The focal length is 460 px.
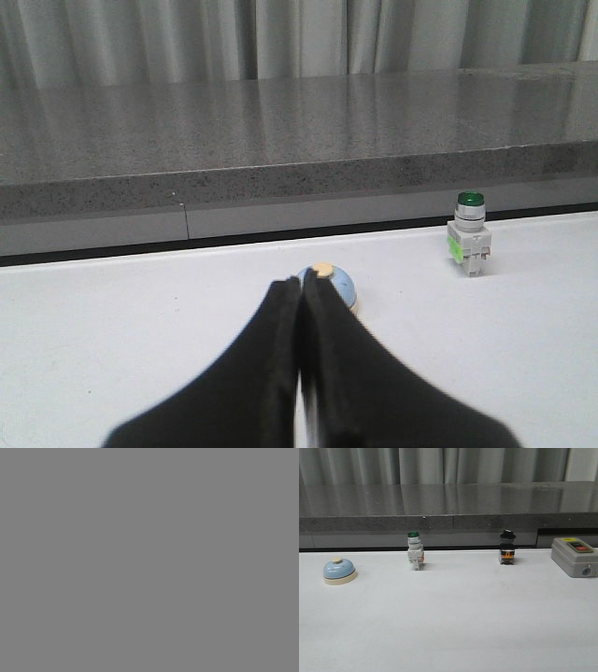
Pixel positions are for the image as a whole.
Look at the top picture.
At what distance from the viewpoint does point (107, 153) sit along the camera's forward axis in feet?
1.855

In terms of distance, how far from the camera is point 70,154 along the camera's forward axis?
1.861 feet

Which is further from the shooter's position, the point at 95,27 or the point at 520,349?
the point at 95,27

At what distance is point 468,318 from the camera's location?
40.4 centimetres

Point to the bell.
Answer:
(341, 285)

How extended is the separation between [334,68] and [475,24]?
0.380 metres

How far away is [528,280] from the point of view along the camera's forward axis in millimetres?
452

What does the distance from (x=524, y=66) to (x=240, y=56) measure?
0.659 metres

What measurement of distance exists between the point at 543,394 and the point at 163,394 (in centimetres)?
27.1

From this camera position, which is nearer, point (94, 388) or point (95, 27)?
point (94, 388)

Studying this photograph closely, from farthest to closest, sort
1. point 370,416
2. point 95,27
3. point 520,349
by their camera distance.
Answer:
point 95,27 → point 520,349 → point 370,416

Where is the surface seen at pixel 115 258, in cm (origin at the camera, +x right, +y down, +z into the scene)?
(-20.7, 6.3, 51.8)

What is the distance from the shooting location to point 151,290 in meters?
0.458

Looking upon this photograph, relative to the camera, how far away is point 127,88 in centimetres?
101.3

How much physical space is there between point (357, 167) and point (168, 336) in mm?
265

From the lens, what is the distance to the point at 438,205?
561 millimetres

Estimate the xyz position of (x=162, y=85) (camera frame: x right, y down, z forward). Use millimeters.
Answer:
(-308, -266, 1038)

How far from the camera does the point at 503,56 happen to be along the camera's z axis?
46.37 inches
